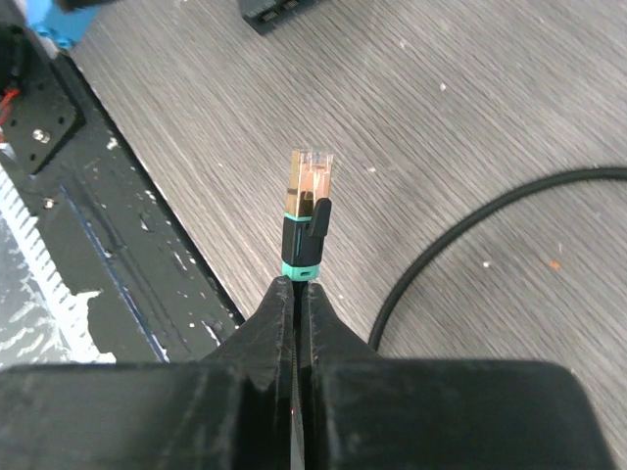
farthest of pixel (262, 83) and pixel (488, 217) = pixel (262, 83)
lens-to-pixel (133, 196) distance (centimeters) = 30
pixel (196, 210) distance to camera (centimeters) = 28
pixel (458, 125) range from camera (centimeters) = 22
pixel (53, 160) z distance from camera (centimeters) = 33
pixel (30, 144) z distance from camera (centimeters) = 33
